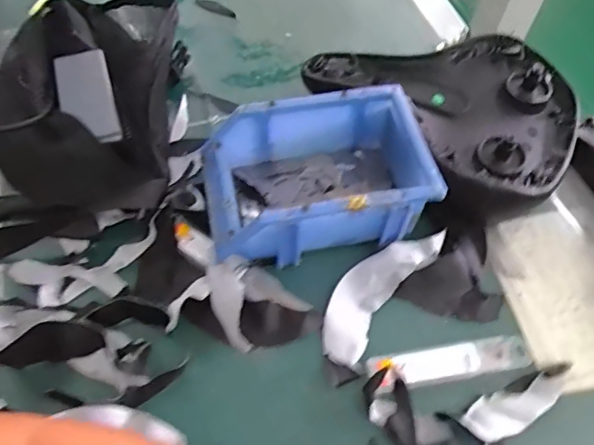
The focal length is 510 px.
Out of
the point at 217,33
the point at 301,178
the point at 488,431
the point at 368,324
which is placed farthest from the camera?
the point at 217,33

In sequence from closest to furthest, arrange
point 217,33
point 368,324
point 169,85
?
point 368,324 < point 169,85 < point 217,33

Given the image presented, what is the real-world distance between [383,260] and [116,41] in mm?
373

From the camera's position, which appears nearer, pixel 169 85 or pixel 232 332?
pixel 232 332

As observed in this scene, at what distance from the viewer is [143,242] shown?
43.2 centimetres

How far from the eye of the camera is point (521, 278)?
43.9 cm

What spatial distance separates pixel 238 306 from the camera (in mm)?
404

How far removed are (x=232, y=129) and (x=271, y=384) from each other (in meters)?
0.212

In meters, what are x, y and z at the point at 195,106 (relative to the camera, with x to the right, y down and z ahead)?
(-0.111, -0.126, 0.554)

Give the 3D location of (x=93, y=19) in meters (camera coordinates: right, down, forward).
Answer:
(-0.234, -0.234, 0.583)

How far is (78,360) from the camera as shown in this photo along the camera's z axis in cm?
38.6

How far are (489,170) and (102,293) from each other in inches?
13.15

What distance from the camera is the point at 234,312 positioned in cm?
40.2

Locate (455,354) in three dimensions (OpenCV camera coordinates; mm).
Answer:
(118, 98, 389)

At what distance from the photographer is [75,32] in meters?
0.505

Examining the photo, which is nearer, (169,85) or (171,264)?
(171,264)

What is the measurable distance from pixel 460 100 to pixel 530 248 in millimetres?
146

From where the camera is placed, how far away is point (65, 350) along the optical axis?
379mm

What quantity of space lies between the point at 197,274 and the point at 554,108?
0.359 m

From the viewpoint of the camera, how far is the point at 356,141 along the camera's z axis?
49.2 cm

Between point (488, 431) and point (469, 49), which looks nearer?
point (488, 431)

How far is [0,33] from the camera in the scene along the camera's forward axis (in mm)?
605

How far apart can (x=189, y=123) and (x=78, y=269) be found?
0.622 ft
